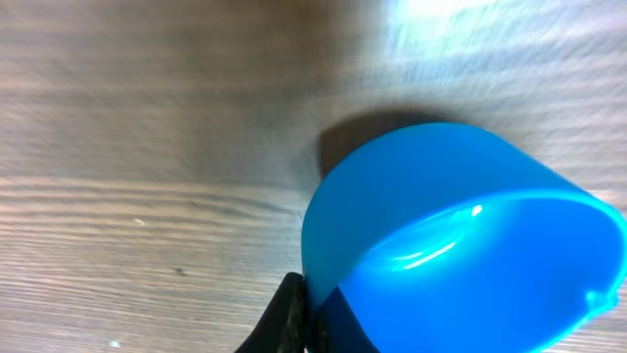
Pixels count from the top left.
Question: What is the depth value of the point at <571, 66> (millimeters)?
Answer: 100 mm

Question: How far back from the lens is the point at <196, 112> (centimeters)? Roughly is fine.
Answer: 12 cm

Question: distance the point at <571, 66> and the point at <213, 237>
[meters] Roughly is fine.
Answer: 0.16 m

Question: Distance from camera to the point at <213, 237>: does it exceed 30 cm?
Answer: Nope

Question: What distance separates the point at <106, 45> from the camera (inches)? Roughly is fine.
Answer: 4 in

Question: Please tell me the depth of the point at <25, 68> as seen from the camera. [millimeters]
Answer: 118 mm

